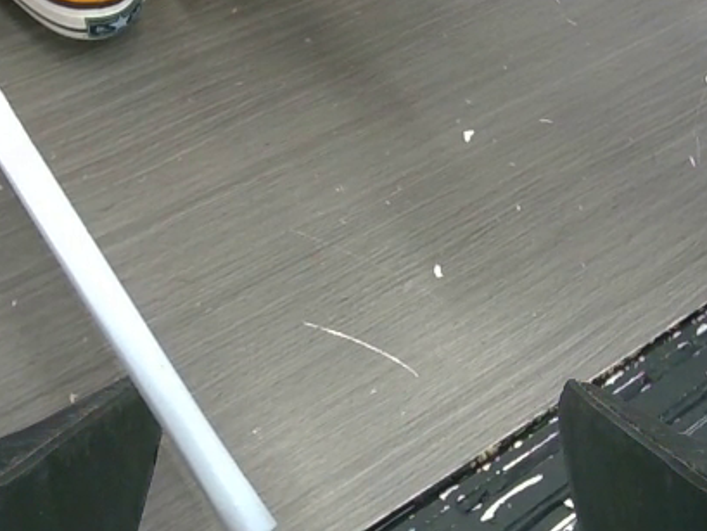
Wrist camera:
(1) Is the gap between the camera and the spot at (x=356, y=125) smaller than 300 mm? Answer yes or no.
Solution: no
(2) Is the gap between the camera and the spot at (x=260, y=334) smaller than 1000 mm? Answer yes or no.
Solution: yes
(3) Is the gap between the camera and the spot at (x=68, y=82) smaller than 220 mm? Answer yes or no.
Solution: no
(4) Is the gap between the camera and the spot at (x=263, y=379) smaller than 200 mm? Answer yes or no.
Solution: no
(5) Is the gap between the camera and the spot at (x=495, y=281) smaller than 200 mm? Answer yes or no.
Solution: no
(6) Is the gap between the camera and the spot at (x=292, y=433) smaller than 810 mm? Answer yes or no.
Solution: yes
